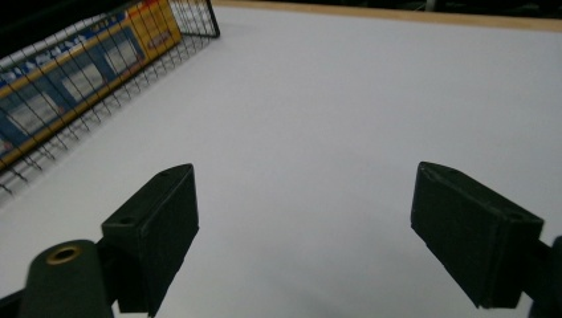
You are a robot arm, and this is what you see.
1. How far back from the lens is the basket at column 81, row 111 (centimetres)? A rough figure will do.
31 centimetres
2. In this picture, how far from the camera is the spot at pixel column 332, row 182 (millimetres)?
198 millimetres
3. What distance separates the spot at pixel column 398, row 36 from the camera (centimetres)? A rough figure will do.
32 centimetres
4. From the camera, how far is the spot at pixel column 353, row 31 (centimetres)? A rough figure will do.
34 centimetres
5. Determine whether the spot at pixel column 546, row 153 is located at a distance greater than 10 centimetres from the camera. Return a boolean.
true
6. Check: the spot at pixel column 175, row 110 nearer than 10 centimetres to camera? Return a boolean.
false
